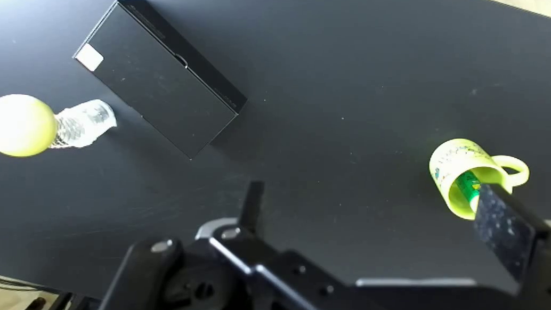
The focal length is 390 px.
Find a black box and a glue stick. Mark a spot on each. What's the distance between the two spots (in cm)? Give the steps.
Black box: pixel (157, 79), depth: about 50.9 cm
Glue stick: pixel (468, 185), depth: about 55.7 cm
Difference in the image plane: about 44.9 cm
Depth difference = 55.7 - 50.9 = 4.8 cm
Straight-line distance = sqrt(difference in the image plane^2 + depth difference^2) = sqrt(44.9^2 + 4.8^2) = 45.2 cm
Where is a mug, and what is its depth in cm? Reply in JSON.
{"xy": [455, 161], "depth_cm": 54.0}
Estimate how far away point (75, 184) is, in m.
0.667
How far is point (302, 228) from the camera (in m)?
0.678
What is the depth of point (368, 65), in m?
0.562
